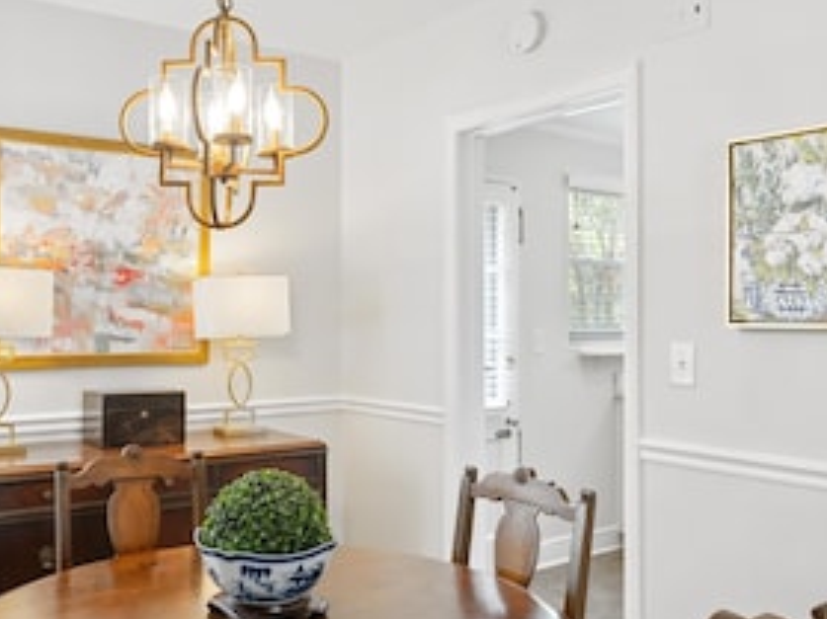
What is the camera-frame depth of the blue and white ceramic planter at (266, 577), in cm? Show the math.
Edge pixels: (198, 549), (336, 547)
True size across the view ≈ 25.6 cm
Apparent size = sqrt((336 - 198)^2 + (549 - 547)^2) = 138 px
Focal length ≈ 900 px
Depth = focal length * true size / apparent size = 900 * 25.6 / 138 = 167.0 cm
